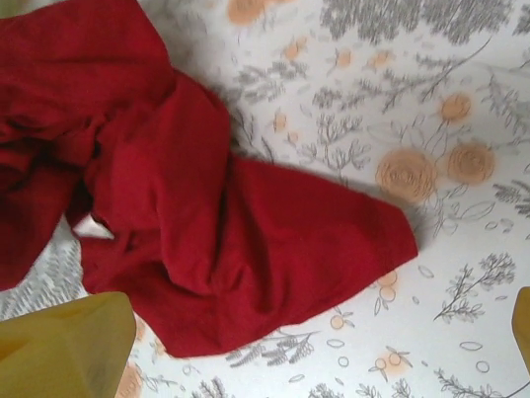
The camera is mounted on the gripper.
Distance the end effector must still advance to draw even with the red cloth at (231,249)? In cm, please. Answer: Looks like 12.4 cm.
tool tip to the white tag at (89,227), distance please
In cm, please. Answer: It's 27.0 cm.
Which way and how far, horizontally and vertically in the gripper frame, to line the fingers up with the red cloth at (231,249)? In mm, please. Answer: Move the gripper 54 mm left and 79 mm down.
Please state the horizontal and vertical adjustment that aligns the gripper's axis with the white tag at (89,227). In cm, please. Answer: The sideways and vertical offset from the gripper's axis to the white tag at (89,227) is 17.7 cm left and 10.0 cm down.
